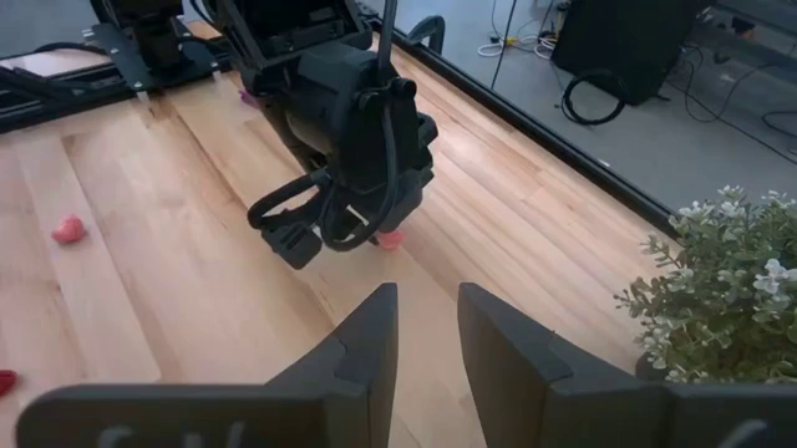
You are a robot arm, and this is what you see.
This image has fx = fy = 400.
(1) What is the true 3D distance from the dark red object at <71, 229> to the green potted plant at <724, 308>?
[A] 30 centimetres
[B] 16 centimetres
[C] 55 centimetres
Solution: [C]
